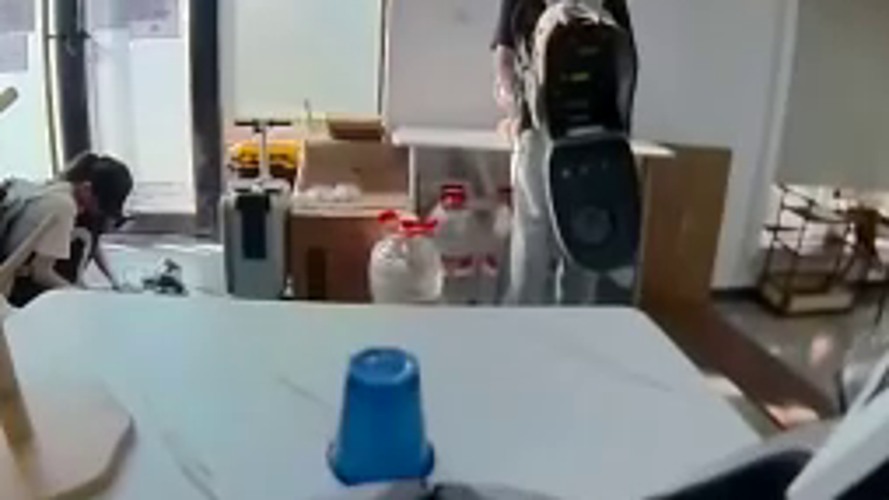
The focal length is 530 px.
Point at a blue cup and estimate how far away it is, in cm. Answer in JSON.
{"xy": [386, 417], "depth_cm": 30.6}
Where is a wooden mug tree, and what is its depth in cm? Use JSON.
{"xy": [5, 445], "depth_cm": 28.6}
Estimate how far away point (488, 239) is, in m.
2.228
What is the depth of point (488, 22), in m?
2.465
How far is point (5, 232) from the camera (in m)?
1.653
